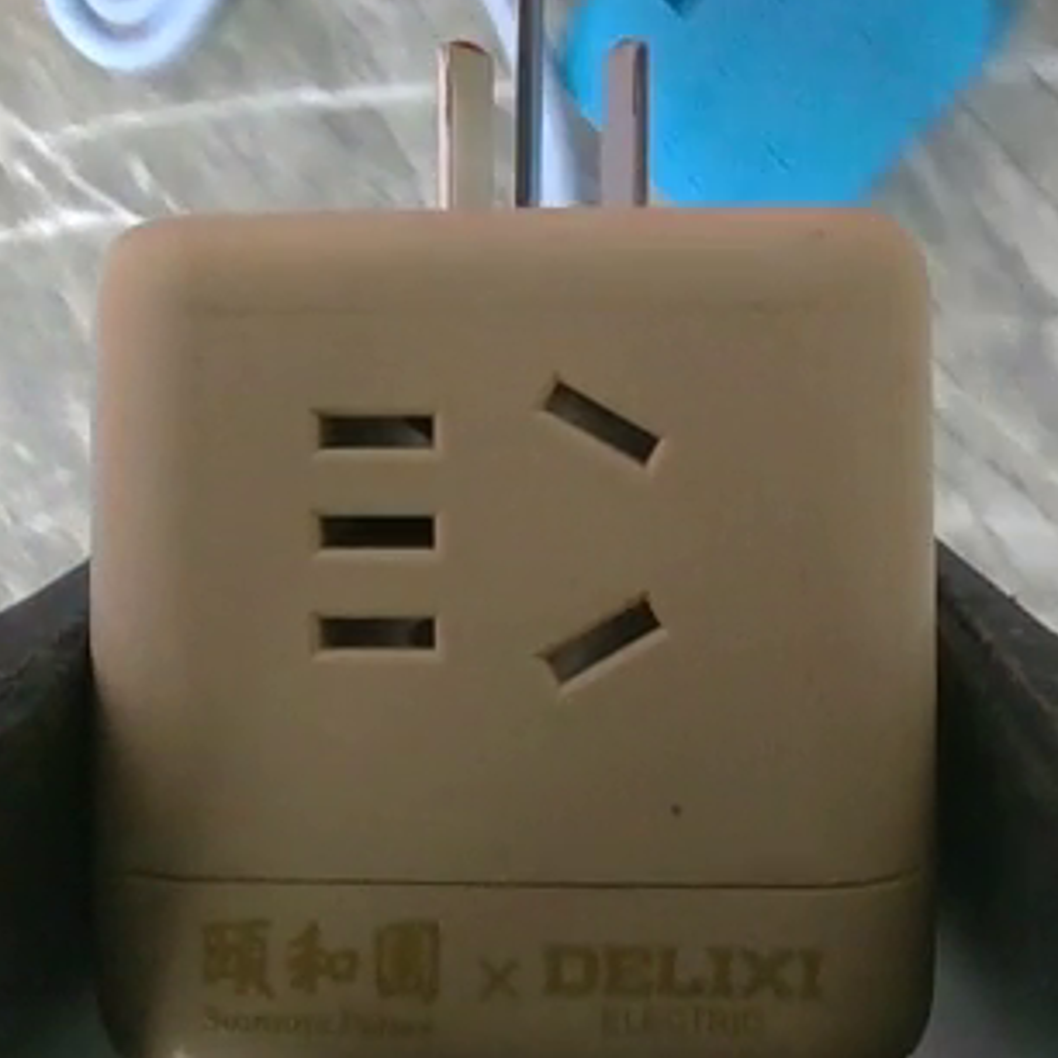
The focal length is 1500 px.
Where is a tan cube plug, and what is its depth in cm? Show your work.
Position in the image: (516, 561)
Edge pixels: (95, 572), (931, 572)
Apparent span = 931 - 95 = 836 px
Physical span ≈ 5.4 cm
Depth = focal length · physical span / apparent span = 1500 · 5.4 / 836 = 9.7 cm
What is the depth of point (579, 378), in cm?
9.3
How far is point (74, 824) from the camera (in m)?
0.096
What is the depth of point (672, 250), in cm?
9.4
